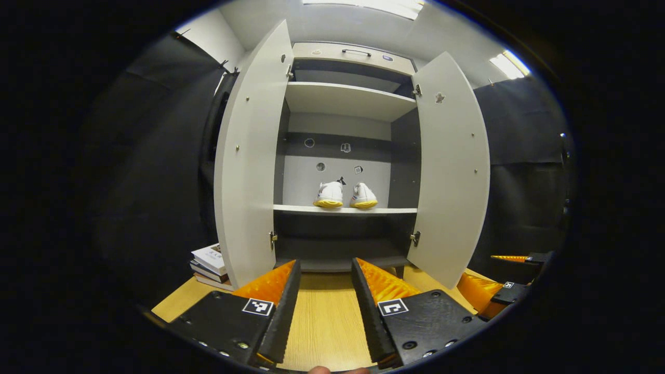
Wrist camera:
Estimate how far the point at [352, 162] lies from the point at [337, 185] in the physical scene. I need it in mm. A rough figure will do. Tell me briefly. It's about 272mm.
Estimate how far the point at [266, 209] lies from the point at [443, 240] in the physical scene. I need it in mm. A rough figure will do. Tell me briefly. It's about 476mm.
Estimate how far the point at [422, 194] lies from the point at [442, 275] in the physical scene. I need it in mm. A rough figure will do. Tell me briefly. It's about 294mm.
